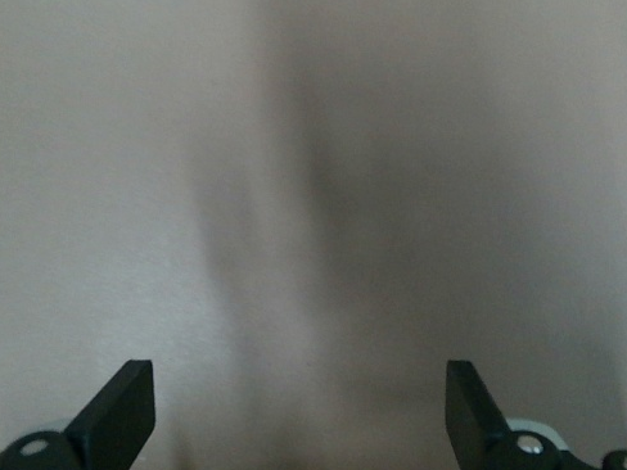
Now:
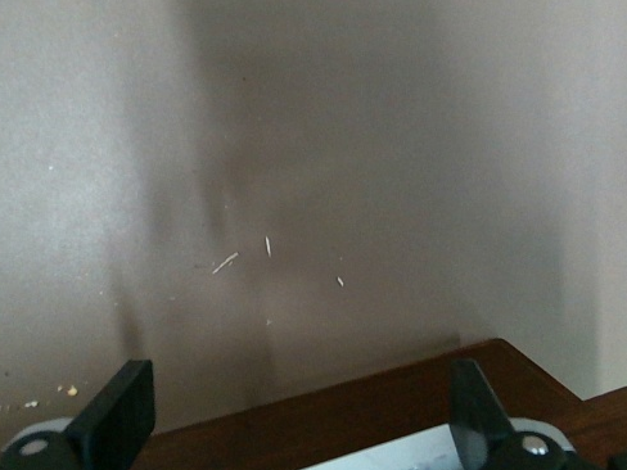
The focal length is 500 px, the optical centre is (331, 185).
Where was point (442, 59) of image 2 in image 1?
[493, 330]
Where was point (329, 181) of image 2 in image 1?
[393, 456]
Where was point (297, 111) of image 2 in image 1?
[360, 391]
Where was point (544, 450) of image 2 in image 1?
on the gripper
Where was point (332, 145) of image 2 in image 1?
[394, 421]
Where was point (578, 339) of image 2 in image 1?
out of view
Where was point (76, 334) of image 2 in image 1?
out of view
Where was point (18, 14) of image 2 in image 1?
[130, 333]
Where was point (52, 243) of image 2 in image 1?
out of view
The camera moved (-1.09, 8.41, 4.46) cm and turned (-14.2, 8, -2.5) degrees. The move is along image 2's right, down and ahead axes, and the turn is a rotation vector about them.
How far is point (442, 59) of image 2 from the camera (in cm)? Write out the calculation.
Same point in image 1: (493, 330)
Lens distortion: small
Corrected for the turn = (493, 330) rotated by (14.2, -8, 2.5) degrees = (410, 204)
Parallax in y = 204 − 59 = 145 px
Pixels from centre = 204 − 185 = 19 px
Depth = (focal length × move down − pixels from centre × move ahead) ÷ parallax = (500 × 8.41 − 19 × 4.46) ÷ 145 = (4205 − 84.74) ÷ 145 = 4120.26 ÷ 145 = 28.4 cm
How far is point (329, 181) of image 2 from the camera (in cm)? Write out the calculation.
Same point in image 1: (393, 456)
Lens distortion: small
Corrected for the turn = (393, 456) rotated by (14.2, -8, 2.5) degrees = (312, 312)
Parallax in y = 312 − 181 = 131 px
Pixels from centre = 312 − 185 = 127 px
Depth = (focal length × move down − pixels from centre × move ahead) ÷ parallax = (500 × 8.41 − 127 × 4.46) ÷ 131 = (4205 − 566.42) ÷ 131 = 3638.58 ÷ 131 = 27.8 cm
